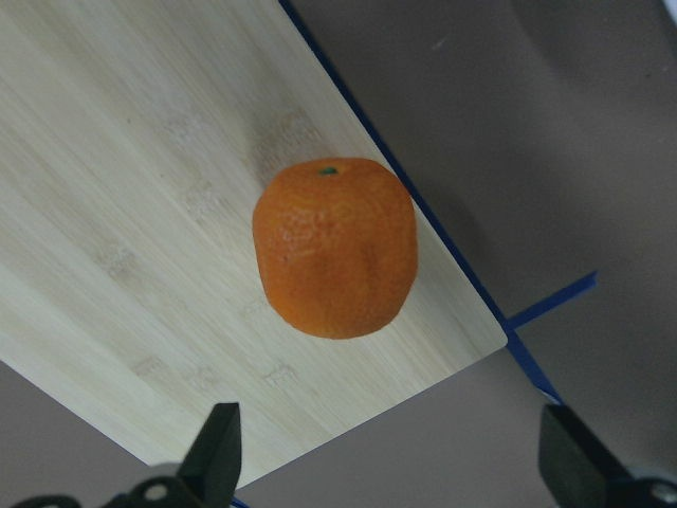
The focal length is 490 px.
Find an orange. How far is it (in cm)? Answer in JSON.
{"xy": [337, 249], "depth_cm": 18.5}
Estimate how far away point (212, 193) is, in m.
0.237
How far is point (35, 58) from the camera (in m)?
0.205
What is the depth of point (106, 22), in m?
0.200
